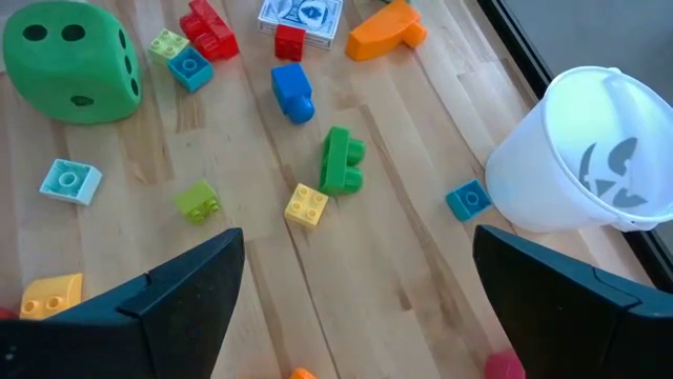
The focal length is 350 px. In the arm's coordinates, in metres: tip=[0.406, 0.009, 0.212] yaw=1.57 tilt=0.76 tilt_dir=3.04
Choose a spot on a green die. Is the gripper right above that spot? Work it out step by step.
Green die: pixel (70, 59)
Going straight down, the gripper lands at: (324, 302)
Error right in the picture ≈ -0.215 m
Error up in the picture ≈ 0.176 m
Picture right, in the arm's axes = (cos(yaw), sin(yaw)) = (cos(1.57), sin(1.57)) = (0.001, 1.000)
Picture up, in the arm's axes = (-sin(yaw), cos(yaw)) = (-1.000, 0.001)
Move = error right × picture right + error up × picture up = -0.215 × (0.001, 1.000) + 0.176 × (-1.000, 0.001) = (-0.176, -0.215) m
Goal = tip + move = (0.406, 0.009) + (-0.176, -0.215) = (0.230, -0.206) m
Distance to move = √((-0.176)² + (-0.215)²) = 0.278 m
Lined up (within 0.02 m)? 0.278 ≥ 0.02, so no
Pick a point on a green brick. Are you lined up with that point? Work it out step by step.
Green brick: pixel (342, 178)
Going straight down, the gripper lands at: (324, 302)
Error right in the picture ≈ 0.013 m
Error up in the picture ≈ 0.109 m
Picture right, in the arm's axes = (cos(yaw), sin(yaw)) = (cos(1.57), sin(1.57)) = (0.001, 1.000)
Picture up, in the arm's axes = (-sin(yaw), cos(yaw)) = (-1.000, 0.001)
Move = error right × picture right + error up × picture up = 0.013 × (0.001, 1.000) + 0.109 × (-1.000, 0.001) = (-0.109, 0.013) m
Goal = tip + move = (0.406, 0.009) + (-0.109, 0.013) = (0.297, 0.022) m
Distance to move = √((-0.109)² + 0.013²) = 0.110 m
Lined up (within 0.02 m)? 0.110 ≥ 0.02, so no
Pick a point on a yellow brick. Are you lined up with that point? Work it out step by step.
Yellow brick: pixel (307, 203)
Going straight down, the gripper lands at: (324, 302)
Error right in the picture ≈ -0.019 m
Error up in the picture ≈ 0.086 m
Picture right, in the arm's axes = (cos(yaw), sin(yaw)) = (cos(1.57), sin(1.57)) = (0.001, 1.000)
Picture up, in the arm's axes = (-sin(yaw), cos(yaw)) = (-1.000, 0.001)
Move = error right × picture right + error up × picture up = -0.019 × (0.001, 1.000) + 0.086 × (-1.000, 0.001) = (-0.086, -0.019) m
Goal = tip + move = (0.406, 0.009) + (-0.086, -0.019) = (0.320, -0.010) m
Distance to move = √((-0.086)² + (-0.019)²) = 0.088 m
Lined up (within 0.02 m)? 0.088 ≥ 0.02, so no
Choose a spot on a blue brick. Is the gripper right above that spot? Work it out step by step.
Blue brick: pixel (468, 200)
Going straight down, the gripper lands at: (324, 302)
Error right in the picture ≈ 0.145 m
Error up in the picture ≈ 0.099 m
Picture right, in the arm's axes = (cos(yaw), sin(yaw)) = (cos(1.57), sin(1.57)) = (0.001, 1.000)
Picture up, in the arm's axes = (-sin(yaw), cos(yaw)) = (-1.000, 0.001)
Move = error right × picture right + error up × picture up = 0.145 × (0.001, 1.000) + 0.099 × (-1.000, 0.001) = (-0.099, 0.145) m
Goal = tip + move = (0.406, 0.009) + (-0.099, 0.145) = (0.307, 0.154) m
Distance to move = √((-0.099)² + 0.145²) = 0.176 m
Lined up (within 0.02 m)? 0.176 ≥ 0.02, so no
